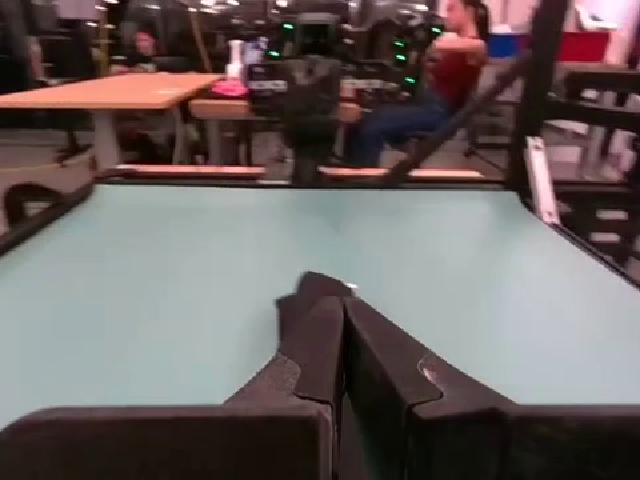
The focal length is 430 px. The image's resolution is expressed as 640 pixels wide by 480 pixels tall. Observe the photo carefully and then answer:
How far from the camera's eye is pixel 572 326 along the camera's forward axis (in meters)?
0.44

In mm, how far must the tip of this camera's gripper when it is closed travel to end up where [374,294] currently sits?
379

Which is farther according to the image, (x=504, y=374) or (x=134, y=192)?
(x=134, y=192)

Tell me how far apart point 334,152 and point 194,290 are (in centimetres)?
38.5

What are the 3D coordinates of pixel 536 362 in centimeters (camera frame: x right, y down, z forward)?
(19.2, 10.8, 38.9)

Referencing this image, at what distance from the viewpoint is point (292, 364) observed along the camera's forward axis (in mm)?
70

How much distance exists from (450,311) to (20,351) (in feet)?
1.36

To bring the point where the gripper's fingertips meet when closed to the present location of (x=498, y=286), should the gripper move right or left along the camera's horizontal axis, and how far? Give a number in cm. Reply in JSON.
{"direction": "right", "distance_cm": 19.9}

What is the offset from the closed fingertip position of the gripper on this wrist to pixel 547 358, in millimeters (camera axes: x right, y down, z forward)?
(199, 87, 285)

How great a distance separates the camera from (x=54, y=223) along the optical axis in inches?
24.68

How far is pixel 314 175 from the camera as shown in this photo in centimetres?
77.1

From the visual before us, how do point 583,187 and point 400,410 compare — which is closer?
point 400,410

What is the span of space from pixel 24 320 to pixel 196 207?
1.091 ft

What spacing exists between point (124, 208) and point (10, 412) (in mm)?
423

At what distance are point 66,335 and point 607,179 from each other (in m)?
0.92

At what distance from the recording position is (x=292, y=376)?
6.6cm

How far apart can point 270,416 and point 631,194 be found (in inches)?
38.13

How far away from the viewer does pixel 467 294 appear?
0.49 meters

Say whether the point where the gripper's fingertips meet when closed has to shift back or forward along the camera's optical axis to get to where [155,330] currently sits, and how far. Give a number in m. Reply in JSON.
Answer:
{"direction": "forward", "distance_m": 0.300}

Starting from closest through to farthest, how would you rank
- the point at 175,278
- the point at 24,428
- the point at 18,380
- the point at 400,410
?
the point at 24,428, the point at 400,410, the point at 18,380, the point at 175,278

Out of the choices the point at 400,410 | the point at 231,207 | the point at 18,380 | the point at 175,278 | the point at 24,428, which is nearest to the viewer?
the point at 24,428

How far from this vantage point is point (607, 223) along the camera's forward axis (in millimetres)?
827

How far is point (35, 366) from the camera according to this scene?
0.36 meters

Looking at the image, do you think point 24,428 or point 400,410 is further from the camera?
point 400,410

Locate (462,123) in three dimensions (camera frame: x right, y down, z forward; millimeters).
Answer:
(251, -207, 777)

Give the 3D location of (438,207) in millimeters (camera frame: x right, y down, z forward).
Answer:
(197, -55, 736)

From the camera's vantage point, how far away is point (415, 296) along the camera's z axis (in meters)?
0.48
